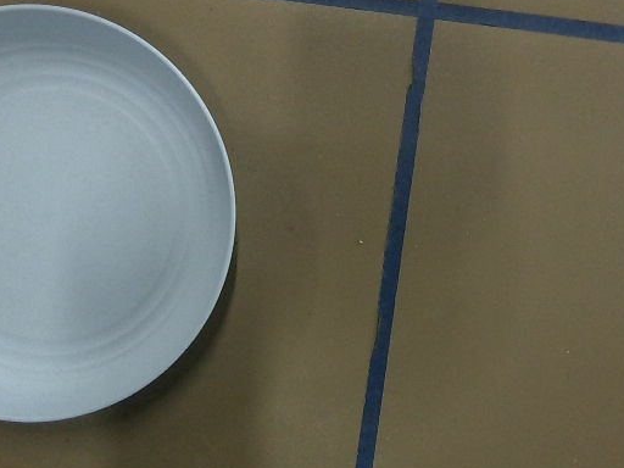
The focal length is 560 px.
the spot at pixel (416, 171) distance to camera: 33 centimeters
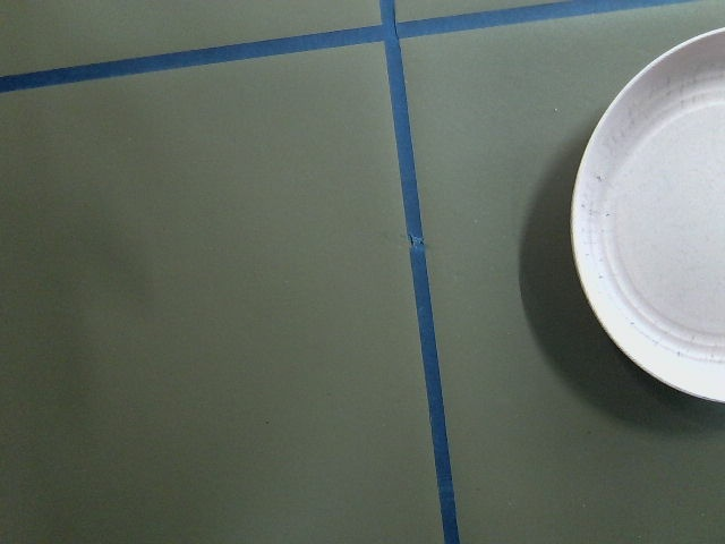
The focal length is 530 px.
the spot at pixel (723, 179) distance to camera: 34 centimeters
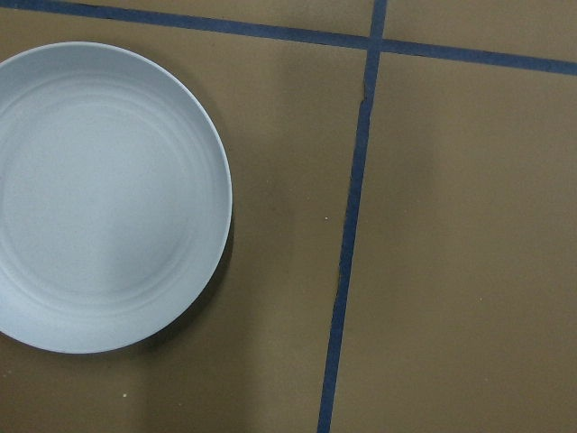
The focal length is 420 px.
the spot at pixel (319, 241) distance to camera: 33 centimeters
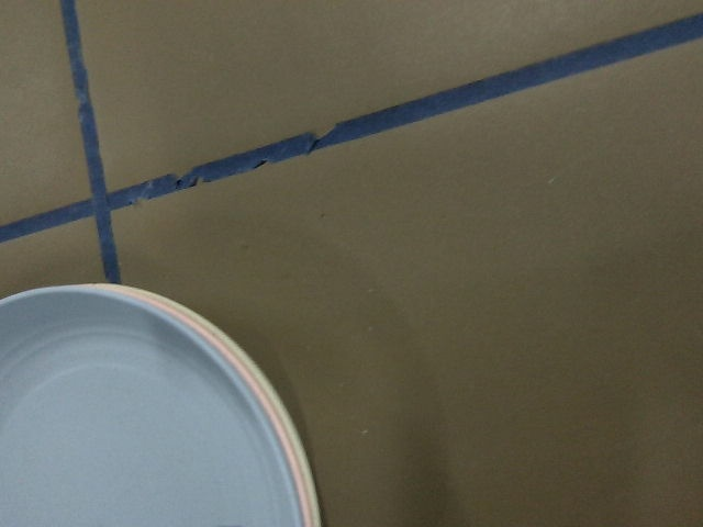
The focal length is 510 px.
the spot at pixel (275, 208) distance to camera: 26 centimeters
